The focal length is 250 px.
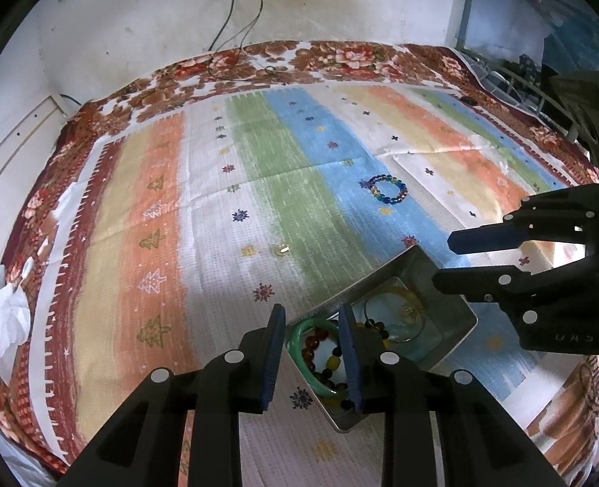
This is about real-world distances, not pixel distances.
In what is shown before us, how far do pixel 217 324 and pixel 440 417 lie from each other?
225mm

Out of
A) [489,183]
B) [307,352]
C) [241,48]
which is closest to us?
[307,352]

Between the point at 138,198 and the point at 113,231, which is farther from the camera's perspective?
the point at 138,198

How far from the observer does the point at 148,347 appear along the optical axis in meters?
0.21

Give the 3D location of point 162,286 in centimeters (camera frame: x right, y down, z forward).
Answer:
(-16.4, 5.0, 26.0)

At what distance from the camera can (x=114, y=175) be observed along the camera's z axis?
41.7cm

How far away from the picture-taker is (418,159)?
40.8 cm

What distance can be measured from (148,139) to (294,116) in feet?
1.20

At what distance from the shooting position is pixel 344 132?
0.46 m

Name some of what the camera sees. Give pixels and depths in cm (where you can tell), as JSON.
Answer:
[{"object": "clear bangle", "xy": [403, 324]}, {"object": "multicoloured bead bracelet", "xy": [388, 190]}, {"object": "green bangle", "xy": [299, 331]}, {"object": "metal tin", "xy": [452, 308], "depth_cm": 18.2}, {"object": "small ring", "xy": [283, 250]}, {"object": "striped cloth", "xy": [266, 146], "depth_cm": 42.7}]

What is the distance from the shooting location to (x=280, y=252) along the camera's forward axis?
29.2 cm

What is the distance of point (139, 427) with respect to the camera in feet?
0.14

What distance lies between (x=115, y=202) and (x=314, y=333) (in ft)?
1.35

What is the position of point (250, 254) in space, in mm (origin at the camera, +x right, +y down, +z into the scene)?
(-58, 13, 290)

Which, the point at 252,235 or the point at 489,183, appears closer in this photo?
the point at 252,235

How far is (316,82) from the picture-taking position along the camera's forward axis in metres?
0.67

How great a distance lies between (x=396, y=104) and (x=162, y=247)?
66.3 cm

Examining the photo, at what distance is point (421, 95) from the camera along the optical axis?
65.6 centimetres
